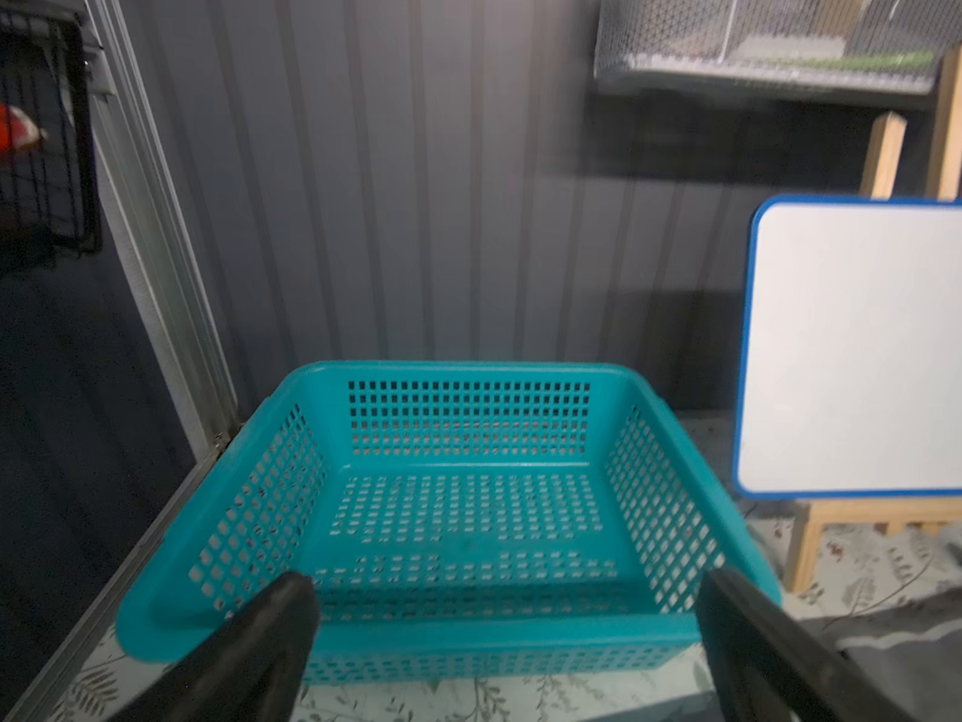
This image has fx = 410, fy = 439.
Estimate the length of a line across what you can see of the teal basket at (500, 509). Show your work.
Actual size ≈ 35.1 cm
Edges: (172, 525), (739, 515)
Size in pixels = √((739 − 172)² + (525 − 515)²) = 567 px
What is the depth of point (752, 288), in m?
0.283
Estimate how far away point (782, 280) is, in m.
0.284
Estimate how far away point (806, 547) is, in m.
0.309
